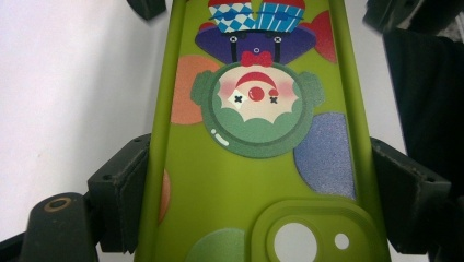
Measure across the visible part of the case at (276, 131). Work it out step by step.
Physical span ≈ 6.8 cm
Edge pixels: (153, 131), (368, 131)
Span in pixels = 368 - 153 = 215 px
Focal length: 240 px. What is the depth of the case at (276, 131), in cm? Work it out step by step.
Distance = focal length * physical span / span in pixels = 240 * 6.8 / 215 = 7.6 cm
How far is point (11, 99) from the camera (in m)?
0.17
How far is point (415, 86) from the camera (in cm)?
26.3
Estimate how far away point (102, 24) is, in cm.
19.6
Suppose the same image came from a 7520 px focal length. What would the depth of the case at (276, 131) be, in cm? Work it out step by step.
Distance = focal length * physical span / span in pixels = 7520 * 6.8 / 215 = 237.8 cm
